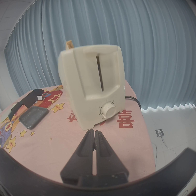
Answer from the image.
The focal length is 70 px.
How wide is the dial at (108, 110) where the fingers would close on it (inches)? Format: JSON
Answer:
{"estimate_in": 1.2}
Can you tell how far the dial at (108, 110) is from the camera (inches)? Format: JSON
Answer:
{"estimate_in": 5.1}
